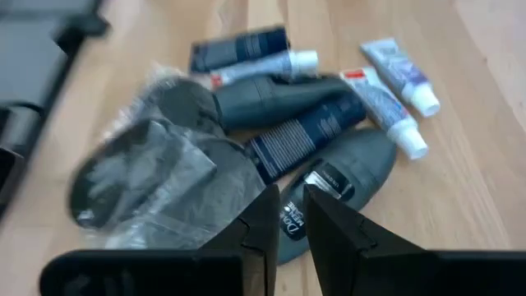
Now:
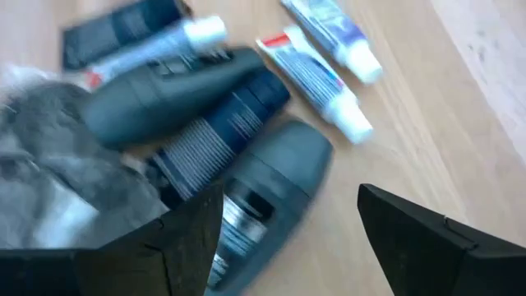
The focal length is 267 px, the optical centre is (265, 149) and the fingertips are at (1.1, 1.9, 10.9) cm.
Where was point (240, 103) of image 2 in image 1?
[327, 112]
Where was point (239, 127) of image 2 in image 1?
[323, 129]
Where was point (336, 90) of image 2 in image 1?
[400, 116]
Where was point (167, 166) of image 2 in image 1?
[261, 149]
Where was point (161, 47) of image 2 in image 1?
[269, 66]
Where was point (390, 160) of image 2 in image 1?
[441, 180]
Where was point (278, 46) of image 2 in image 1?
[356, 79]
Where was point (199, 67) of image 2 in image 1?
[301, 82]
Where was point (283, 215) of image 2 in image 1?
[358, 190]
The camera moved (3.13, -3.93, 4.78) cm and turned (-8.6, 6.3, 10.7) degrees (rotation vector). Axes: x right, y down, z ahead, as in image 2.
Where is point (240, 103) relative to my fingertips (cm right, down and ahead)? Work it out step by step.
Match in image 1: (327, 112)
Lens distortion: small
Corrected for the turn = (327, 112) rotated by (8.6, -6.3, -10.7) degrees = (287, 63)
Shift in x = 287 - 240 = 47 px
Pixels from centre = 287 - 265 = 22 px
Depth = (focal length · move right - pixels from centre · move ahead) / shift = (267 · 3.13 - 22 · 4.78) / 47 = (835.71 - 105.16) / 47 = 730.55 / 47 = 15.5 cm
Right of the camera = (x - centre x) · depth / focal length = (240 - 265) · 15.5 / 267 = -1.5 cm
Down from the camera = (y - centre y) · depth / focal length = (103 - 149) · 15.5 / 267 = -2.7 cm
From the fingertips = (right, down, depth) - fingertips = (-1.5, -2.7, 15.5) - (1.1, 1.9, 10.9) = (-2.6, -4.6, 4.6) cm
If I closed now, would that point be between the fingertips? no
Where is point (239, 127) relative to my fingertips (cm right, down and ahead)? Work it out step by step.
Match in image 1: (323, 129)
Lens distortion: small
Corrected for the turn = (323, 129) rotated by (8.6, -6.3, -10.7) degrees = (286, 81)
Shift in x = 286 - 239 = 47 px
Pixels from centre = 286 - 265 = 21 px
Depth = (focal length · move right - pixels from centre · move ahead) / shift = (267 · 3.13 - 21 · 4.78) / 47 = (835.71 - 100.38) / 47 = 735.33 / 47 = 15.6 cm
Right of the camera = (x - centre x) · depth / focal length = (239 - 265) · 15.6 / 267 = -1.5 cm
Down from the camera = (y - centre y) · depth / focal length = (127 - 149) · 15.6 / 267 = -1.3 cm
From the fingertips = (right, down, depth) - fingertips = (-1.5, -1.3, 15.6) - (1.1, 1.9, 10.9) = (-2.6, -3.2, 4.7) cm
If I closed now, would that point be between the fingertips? no
